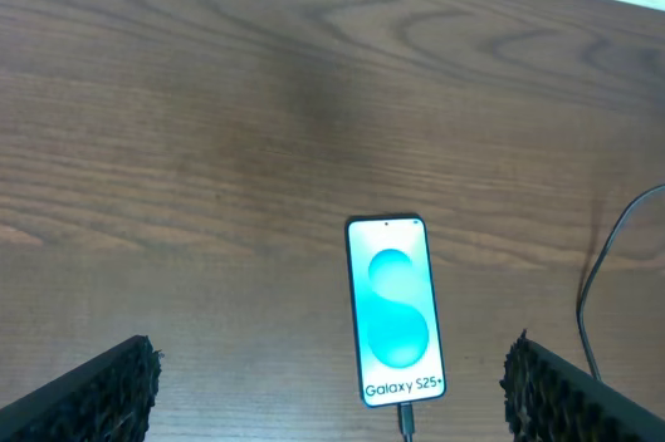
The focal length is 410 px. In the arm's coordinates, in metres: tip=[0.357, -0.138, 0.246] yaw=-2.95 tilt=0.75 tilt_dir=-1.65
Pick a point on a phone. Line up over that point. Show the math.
Phone: at (397, 334)
Where the gripper would land: (256, 334)
Offset right in the picture ≈ 0.118 m
Offset up in the picture ≈ 0.001 m
Picture right, in the arm's axes = (cos(yaw), sin(yaw)) = (cos(-2.95), sin(-2.95)) = (-0.982, -0.190)
Picture up, in the arm's axes = (-sin(yaw), cos(yaw)) = (0.190, -0.982)
Move = offset right × picture right + offset up × picture up = 0.118 × (-0.982, -0.190) + 0.001 × (0.190, -0.982) = (-0.116, -0.023) m
New position = tip + move = (0.357, -0.138) + (-0.116, -0.023) = (0.241, -0.161) m
Distance to move = √((-0.116)² + (-0.023)²) = 0.118 m
Lined up to begin with (within 0.02 m)? 0.118 ≥ 0.02, so no
